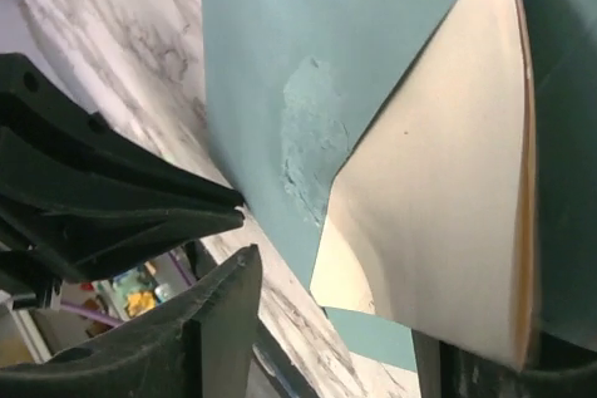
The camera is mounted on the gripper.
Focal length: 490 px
**Question:** How far left or right of the fingertips is the letter @ (449, 204)?
1. right: 0.025 m 2. left: 0.025 m
**Answer:** 1. right: 0.025 m

**Question:** What distance separates the letter @ (449, 204) from the camera?
1. 0.027 m 2. 0.099 m 3. 0.052 m
**Answer:** 2. 0.099 m

